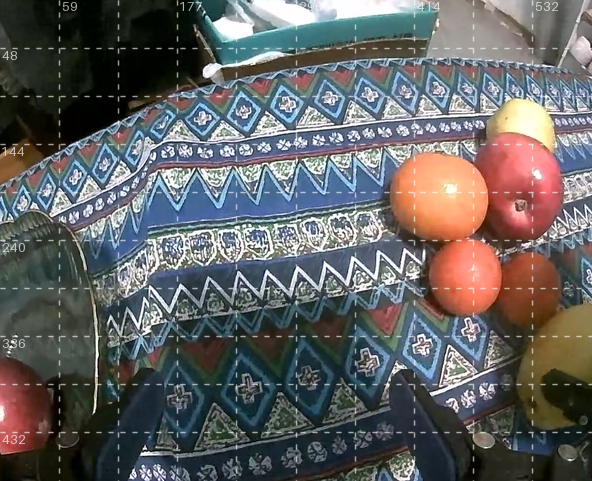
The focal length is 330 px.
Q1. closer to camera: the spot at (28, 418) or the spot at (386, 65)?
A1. the spot at (28, 418)

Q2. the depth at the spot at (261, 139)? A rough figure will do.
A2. about 25 cm

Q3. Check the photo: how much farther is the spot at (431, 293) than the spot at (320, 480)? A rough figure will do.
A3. about 6 cm

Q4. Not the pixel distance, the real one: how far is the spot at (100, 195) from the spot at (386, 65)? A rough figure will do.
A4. about 28 cm

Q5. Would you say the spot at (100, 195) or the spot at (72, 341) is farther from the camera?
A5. the spot at (100, 195)

